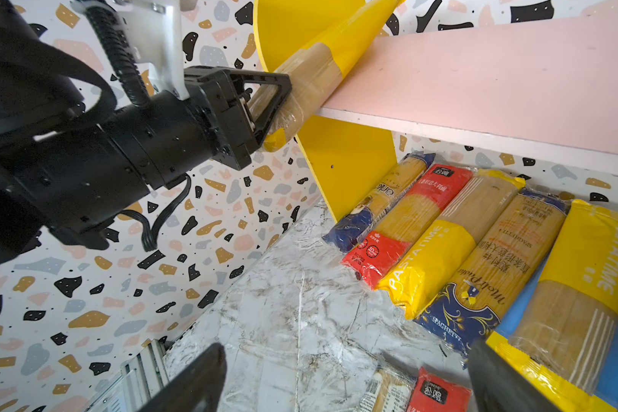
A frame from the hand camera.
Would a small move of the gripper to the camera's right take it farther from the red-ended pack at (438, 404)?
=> No
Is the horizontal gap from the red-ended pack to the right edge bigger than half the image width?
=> No
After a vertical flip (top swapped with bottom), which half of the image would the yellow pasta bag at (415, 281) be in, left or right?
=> Right
